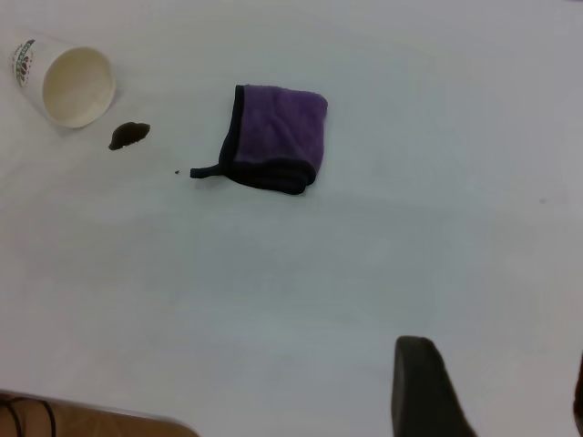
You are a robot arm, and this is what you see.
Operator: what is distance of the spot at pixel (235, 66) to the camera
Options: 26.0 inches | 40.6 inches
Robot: 26.0 inches
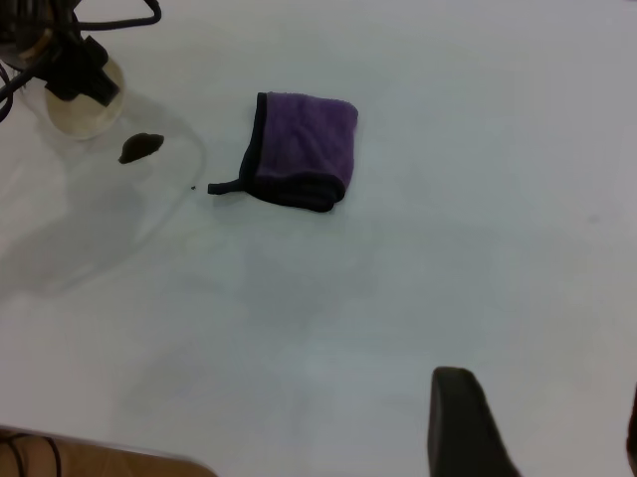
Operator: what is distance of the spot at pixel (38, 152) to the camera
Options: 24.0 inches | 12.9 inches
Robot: 24.0 inches
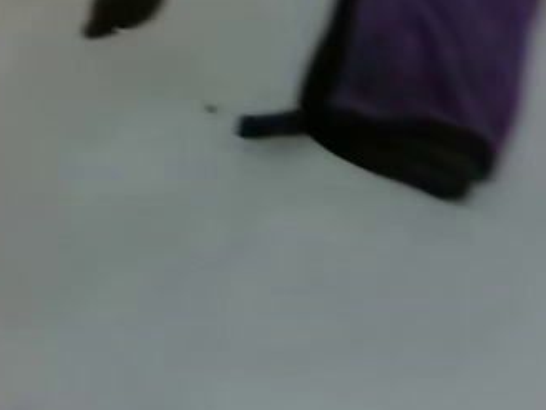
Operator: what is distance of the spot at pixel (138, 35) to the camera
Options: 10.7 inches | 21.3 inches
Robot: 21.3 inches
